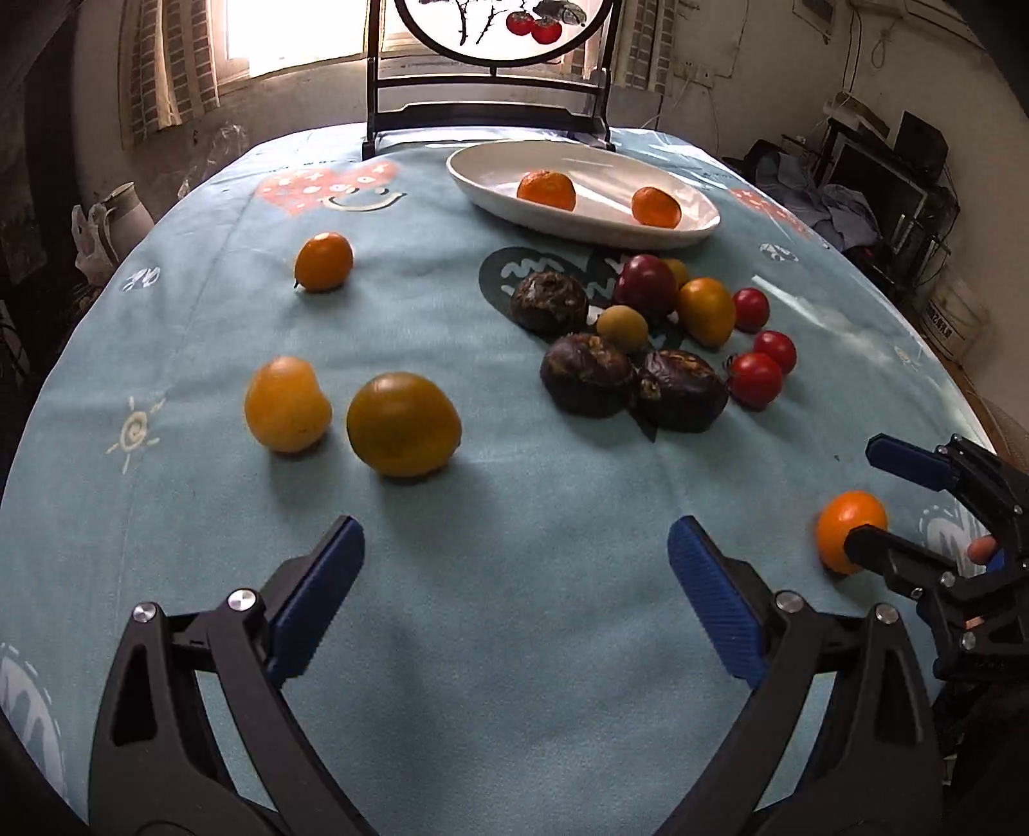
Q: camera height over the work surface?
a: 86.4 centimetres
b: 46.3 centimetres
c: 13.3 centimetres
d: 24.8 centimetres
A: c
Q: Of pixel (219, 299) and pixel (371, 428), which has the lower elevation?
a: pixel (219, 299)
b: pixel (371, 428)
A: a
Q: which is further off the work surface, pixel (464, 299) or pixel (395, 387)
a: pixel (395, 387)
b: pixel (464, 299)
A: a
